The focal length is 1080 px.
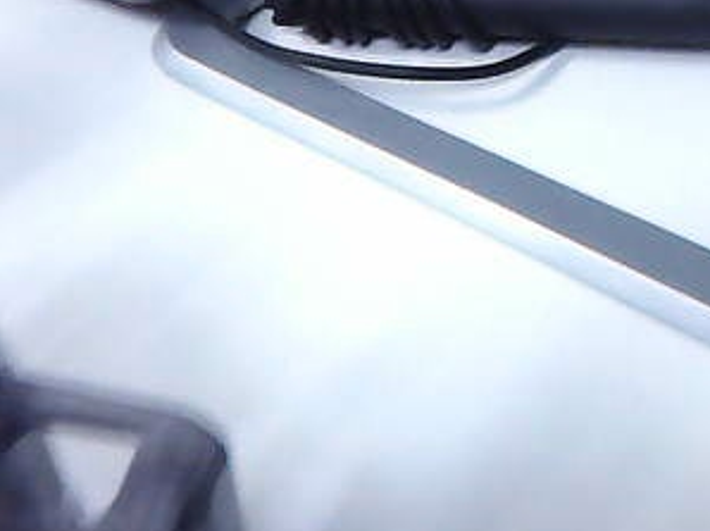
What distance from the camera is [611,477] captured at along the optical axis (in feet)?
0.71

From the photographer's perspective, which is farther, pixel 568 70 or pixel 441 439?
pixel 568 70

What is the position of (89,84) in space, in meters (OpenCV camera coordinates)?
(-0.081, -0.056, 0.346)

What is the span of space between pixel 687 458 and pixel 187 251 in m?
0.14

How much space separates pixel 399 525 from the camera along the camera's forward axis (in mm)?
217

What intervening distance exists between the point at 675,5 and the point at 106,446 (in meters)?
0.19

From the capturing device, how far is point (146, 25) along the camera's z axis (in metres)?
0.36

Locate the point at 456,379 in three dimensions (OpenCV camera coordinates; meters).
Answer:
(0.022, 0.025, 0.241)

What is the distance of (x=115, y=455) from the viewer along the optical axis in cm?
24.3

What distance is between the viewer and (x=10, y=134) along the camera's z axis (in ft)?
1.10

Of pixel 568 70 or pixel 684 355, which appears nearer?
pixel 684 355

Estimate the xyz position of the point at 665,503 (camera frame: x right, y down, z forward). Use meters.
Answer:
(0.060, 0.046, 0.208)

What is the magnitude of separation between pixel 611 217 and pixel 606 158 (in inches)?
1.10

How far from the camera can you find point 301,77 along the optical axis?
1.048 ft

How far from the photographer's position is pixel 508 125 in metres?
0.30

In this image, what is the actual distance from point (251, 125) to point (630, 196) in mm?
116

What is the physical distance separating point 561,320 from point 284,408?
0.212 ft

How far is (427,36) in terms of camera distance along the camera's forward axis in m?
0.32

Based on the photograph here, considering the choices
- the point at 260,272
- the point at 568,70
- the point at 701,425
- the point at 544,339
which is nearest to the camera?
the point at 701,425

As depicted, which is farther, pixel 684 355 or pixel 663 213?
pixel 663 213

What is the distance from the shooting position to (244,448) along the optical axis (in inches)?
9.34

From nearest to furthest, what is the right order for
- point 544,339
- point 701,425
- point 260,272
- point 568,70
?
1. point 701,425
2. point 544,339
3. point 260,272
4. point 568,70

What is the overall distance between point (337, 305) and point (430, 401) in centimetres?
3.8
